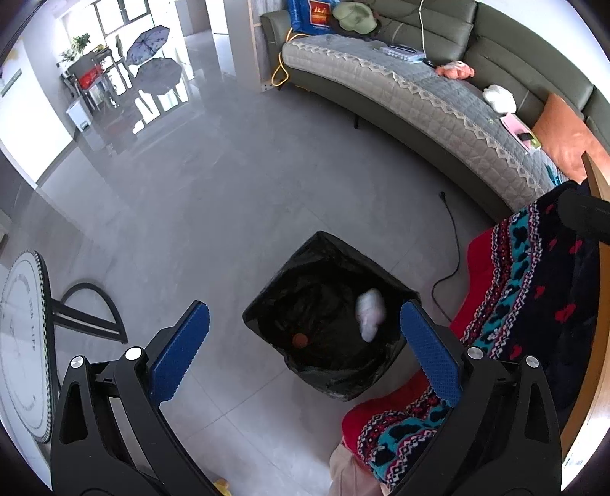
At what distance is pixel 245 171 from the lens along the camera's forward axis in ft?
3.43

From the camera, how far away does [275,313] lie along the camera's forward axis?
25.37 inches

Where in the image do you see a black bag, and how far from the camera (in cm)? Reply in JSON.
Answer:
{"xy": [267, 293], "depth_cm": 56.4}

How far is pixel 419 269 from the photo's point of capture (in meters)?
0.82

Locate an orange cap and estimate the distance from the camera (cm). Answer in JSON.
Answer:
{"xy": [300, 339], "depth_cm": 67.8}

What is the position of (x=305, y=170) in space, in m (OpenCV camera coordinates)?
(-0.003, -0.330, 1.036)

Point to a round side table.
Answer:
(23, 343)

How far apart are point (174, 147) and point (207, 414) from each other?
1.38m

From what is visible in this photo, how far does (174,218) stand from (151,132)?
0.95 metres

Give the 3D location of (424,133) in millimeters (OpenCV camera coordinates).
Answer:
(462, -430, 764)

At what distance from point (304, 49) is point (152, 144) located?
1122 millimetres

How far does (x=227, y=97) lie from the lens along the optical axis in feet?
4.63

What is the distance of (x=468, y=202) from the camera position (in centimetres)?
94.7

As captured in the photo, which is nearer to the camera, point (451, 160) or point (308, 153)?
point (451, 160)

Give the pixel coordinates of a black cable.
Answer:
[459,252]

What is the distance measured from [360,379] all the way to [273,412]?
357mm

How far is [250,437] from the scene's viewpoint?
561 mm

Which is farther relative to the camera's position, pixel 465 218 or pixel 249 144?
pixel 249 144

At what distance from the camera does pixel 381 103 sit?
0.82m

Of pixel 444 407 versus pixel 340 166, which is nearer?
pixel 444 407

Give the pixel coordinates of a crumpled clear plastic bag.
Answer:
[369,313]

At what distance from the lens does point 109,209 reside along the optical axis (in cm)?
98.7
